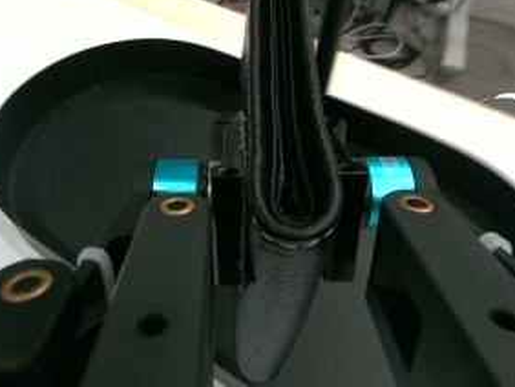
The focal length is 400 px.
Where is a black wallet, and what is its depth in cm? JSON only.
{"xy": [293, 172], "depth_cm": 9.1}
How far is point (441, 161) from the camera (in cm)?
21.2
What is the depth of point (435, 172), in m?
0.216
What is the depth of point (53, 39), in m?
0.298
